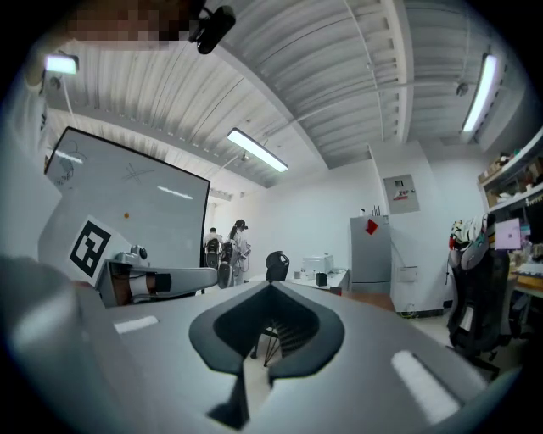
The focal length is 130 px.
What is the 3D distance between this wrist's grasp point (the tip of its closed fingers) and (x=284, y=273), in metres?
1.439

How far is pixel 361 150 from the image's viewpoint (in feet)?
6.969

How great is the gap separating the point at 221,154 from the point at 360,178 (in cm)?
277.4

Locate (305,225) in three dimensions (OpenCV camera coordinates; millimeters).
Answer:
(675, 180, 2586)

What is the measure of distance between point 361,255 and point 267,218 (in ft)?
7.425

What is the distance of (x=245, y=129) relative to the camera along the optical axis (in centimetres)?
181.6

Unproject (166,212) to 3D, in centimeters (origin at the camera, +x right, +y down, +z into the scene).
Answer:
(-74.7, -3.4, 74.9)

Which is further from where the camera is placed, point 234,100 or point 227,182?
point 227,182

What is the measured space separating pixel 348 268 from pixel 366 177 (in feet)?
5.488

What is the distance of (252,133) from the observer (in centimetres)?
190.4

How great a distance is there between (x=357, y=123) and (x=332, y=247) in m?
2.166

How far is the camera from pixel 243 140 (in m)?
1.550

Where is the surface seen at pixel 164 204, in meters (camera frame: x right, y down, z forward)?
(-0.763, -0.088, 0.738)

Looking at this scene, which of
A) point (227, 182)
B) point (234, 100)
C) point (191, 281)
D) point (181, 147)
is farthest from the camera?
point (227, 182)

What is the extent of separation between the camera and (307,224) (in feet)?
8.441

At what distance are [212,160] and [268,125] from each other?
1.304 metres

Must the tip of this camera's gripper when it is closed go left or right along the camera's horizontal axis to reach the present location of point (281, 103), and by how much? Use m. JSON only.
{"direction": "right", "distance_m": 0.104}

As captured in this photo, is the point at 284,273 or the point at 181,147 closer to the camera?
the point at 284,273

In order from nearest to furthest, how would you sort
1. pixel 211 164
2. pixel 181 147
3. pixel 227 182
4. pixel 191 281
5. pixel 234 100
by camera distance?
1. pixel 191 281
2. pixel 234 100
3. pixel 181 147
4. pixel 211 164
5. pixel 227 182

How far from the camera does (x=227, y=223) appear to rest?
4.266 m

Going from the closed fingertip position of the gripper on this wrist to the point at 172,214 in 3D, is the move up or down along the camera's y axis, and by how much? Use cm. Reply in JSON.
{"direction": "up", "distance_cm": 7.0}

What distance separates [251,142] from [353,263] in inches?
82.57

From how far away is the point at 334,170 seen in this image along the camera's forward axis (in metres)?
2.432

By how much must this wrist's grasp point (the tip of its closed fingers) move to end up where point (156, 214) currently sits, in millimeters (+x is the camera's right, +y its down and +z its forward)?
(-782, -69, 586)

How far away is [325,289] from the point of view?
109.7cm

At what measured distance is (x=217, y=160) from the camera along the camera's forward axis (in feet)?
7.853
